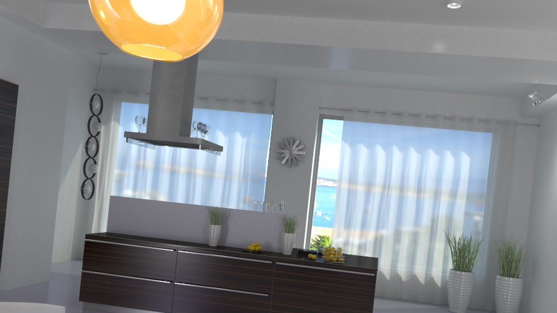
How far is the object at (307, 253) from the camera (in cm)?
645.2
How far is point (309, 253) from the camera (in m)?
6.44
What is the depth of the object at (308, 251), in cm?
645.2
